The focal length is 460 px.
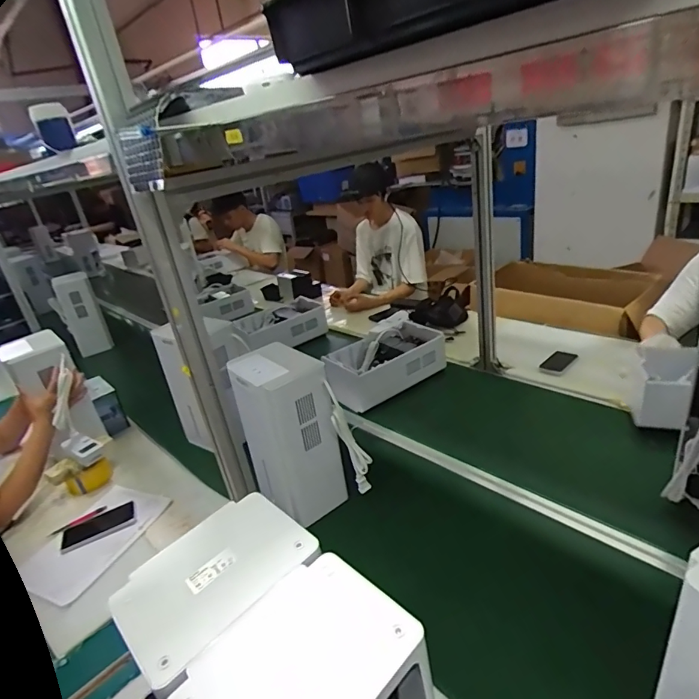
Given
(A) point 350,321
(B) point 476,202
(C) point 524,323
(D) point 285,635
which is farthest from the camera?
(A) point 350,321

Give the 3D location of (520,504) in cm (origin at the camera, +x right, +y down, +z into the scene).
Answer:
(35.9, 32.5, 97.1)

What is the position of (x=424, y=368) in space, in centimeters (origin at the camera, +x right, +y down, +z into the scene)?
(23.5, 5.9, 144.8)

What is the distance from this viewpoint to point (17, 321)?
2370 mm

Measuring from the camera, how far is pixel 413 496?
41.17 inches

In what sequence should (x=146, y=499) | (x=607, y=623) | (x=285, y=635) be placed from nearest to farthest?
(x=285, y=635) < (x=607, y=623) < (x=146, y=499)

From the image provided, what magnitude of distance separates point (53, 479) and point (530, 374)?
1.339 m

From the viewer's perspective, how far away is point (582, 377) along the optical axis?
4.376 ft

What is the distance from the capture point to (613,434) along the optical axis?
1142mm

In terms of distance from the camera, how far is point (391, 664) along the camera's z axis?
38.2 centimetres

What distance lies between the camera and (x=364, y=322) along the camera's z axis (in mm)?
2009

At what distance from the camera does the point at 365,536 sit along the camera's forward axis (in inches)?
40.18

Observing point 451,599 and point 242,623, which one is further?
point 451,599

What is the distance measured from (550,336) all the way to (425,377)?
0.467 m

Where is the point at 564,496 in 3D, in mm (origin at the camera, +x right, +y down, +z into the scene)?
(514, 352, 1106)

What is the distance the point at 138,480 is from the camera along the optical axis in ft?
4.090

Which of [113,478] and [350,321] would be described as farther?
[350,321]

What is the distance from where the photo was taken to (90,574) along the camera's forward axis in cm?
96.7

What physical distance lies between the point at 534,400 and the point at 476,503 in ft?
1.503

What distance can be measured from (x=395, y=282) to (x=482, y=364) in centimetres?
87.3

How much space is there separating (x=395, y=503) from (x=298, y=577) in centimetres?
60.3

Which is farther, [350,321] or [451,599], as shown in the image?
[350,321]

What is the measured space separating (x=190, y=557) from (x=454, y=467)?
0.729m
